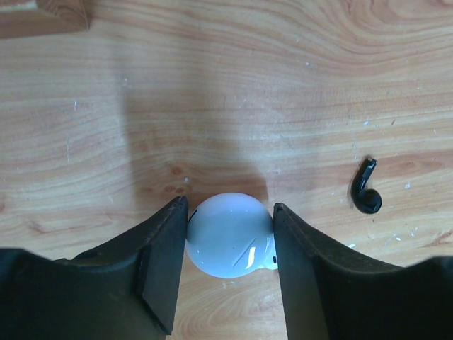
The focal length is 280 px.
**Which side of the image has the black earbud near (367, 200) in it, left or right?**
right

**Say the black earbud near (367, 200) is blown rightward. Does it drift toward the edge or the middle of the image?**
the edge

